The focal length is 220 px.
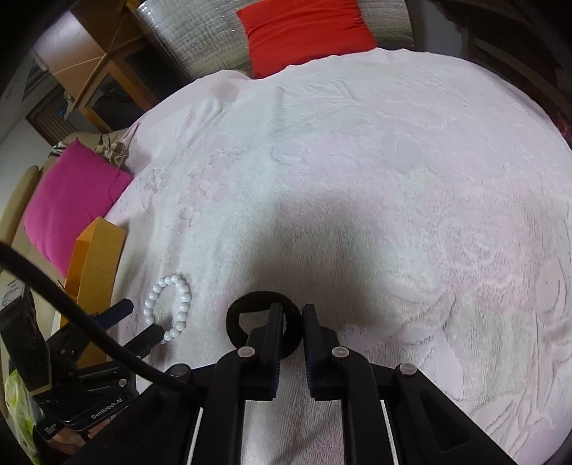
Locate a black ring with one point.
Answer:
[262,323]

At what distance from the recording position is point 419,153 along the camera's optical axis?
163mm

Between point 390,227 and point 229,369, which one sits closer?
point 229,369

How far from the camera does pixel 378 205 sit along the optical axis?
157mm

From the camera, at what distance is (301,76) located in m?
0.340

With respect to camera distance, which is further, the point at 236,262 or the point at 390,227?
the point at 236,262

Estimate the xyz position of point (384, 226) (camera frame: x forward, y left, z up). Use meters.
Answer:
(0.149, -0.069, 0.018)

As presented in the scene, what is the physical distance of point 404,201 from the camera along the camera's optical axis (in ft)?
0.495

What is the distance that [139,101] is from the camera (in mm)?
603

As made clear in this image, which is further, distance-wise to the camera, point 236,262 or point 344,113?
point 344,113

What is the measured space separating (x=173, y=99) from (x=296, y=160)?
0.578 m

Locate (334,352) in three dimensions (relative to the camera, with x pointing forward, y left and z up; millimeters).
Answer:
(77, -17, -38)

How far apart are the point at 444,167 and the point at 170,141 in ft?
1.897

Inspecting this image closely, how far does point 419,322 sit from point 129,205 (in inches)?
20.12

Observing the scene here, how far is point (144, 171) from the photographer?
43.4cm

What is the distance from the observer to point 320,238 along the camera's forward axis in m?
0.163

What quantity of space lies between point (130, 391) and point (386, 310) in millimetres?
187

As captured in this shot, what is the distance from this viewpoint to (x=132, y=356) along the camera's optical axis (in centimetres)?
4.5
